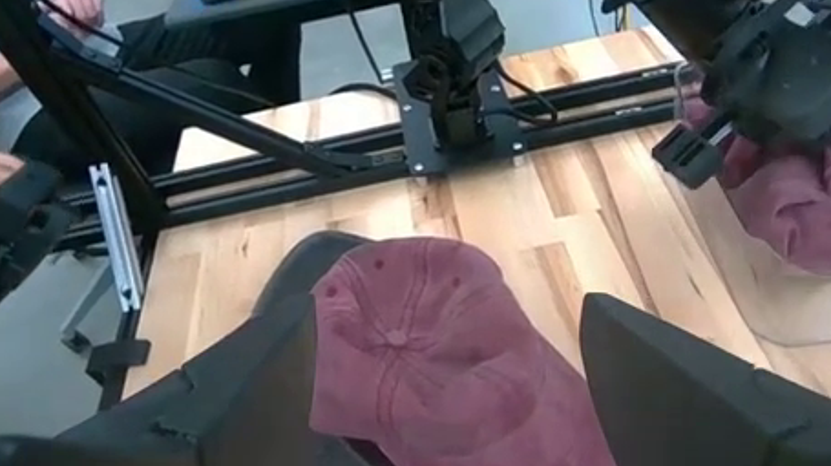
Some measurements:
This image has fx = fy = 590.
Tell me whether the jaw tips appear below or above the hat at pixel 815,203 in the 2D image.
The jaw tips appear below the hat at pixel 815,203 in the 2D image.
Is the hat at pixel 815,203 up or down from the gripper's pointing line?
You'd move down.
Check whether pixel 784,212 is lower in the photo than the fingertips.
No.
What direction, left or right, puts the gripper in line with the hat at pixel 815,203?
I'm going with right.
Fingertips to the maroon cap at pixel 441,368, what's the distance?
About 0.333 metres straight-line.
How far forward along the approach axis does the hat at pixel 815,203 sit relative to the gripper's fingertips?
0.262 metres in the pointing direction.
